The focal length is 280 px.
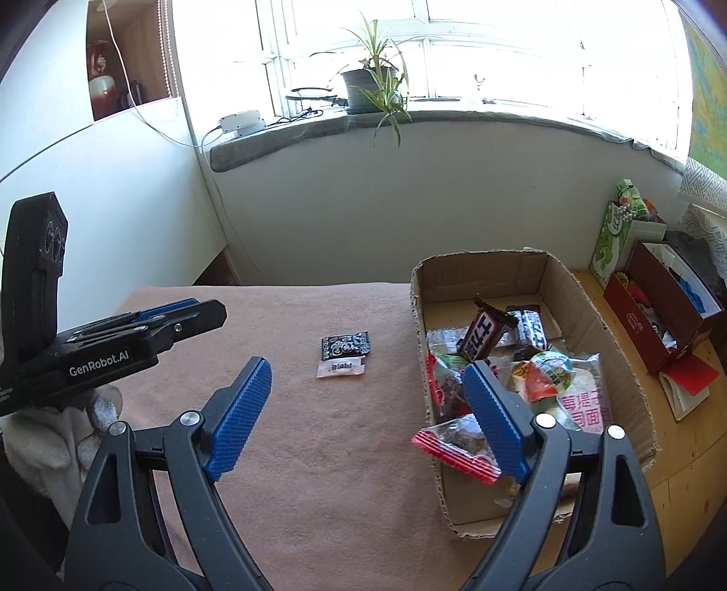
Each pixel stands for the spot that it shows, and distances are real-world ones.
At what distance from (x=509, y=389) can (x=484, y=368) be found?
0.125 metres

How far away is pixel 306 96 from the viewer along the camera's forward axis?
908 millimetres

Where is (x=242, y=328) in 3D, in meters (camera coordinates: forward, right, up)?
(0.339, -0.159, -0.054)

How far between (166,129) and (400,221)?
0.700 m

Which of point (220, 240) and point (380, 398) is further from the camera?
point (220, 240)

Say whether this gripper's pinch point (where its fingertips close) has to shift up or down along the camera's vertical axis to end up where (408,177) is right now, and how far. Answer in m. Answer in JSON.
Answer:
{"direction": "up", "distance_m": 0.301}

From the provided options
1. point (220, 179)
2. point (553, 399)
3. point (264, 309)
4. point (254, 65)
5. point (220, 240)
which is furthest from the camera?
point (254, 65)

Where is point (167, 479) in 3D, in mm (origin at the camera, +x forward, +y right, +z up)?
(175, -196, -191)

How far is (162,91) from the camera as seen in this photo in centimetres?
47.0

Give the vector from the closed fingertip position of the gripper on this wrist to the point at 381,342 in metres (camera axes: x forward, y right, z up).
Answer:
(0.165, 0.017, -0.022)

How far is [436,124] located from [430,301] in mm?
454

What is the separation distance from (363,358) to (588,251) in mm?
815

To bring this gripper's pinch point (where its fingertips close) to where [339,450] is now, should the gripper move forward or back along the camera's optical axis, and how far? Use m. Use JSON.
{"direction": "forward", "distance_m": 0.078}

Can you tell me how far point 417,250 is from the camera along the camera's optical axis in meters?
0.760

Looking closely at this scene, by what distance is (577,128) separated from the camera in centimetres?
45.8

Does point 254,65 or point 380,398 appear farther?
point 254,65

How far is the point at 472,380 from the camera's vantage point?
0.336 feet

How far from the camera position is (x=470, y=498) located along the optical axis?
15.1 cm

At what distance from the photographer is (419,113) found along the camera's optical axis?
1.760 feet

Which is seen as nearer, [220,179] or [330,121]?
[330,121]

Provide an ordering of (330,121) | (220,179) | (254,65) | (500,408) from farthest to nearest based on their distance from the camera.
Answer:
1. (254,65)
2. (220,179)
3. (330,121)
4. (500,408)

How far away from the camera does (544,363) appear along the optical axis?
0.175 meters

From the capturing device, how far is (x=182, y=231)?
0.651 meters

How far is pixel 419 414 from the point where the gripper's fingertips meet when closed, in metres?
0.129

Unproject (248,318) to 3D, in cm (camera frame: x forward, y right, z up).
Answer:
(35.3, -15.7, -4.1)

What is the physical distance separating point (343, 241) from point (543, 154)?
0.590m

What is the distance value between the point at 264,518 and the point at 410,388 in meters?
0.178
